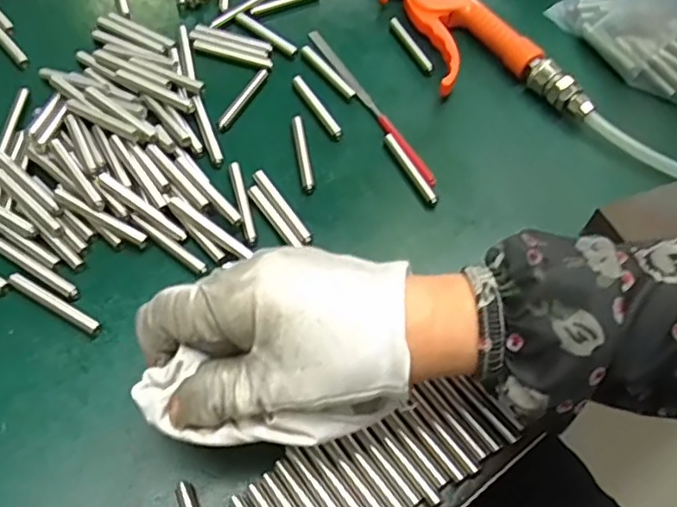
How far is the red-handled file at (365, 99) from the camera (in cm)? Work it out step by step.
Endpoints: (311, 32), (435, 184)
True size ≈ 13.3 cm
Size in pixels = √((435 - 311)² + (184 - 32)²) = 196 px
Focal length ≈ 610 px
Distance = focal length × true size / size in pixels = 610 × 13.3 / 196 = 41.4 cm
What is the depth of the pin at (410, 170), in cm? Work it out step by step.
Endpoints: (386, 134), (435, 204)
True size ≈ 5.4 cm
Size in pixels = √((435 - 386)² + (204 - 134)²) = 85 px
Distance = focal length × true size / size in pixels = 610 × 5.4 / 85 = 38.8 cm
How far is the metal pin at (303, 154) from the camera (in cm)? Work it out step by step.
Endpoints: (295, 116), (310, 193)
True size ≈ 5.0 cm
Size in pixels = √((310 - 295)² + (193 - 116)²) = 78 px
Distance = focal length × true size / size in pixels = 610 × 5.0 / 78 = 39.1 cm
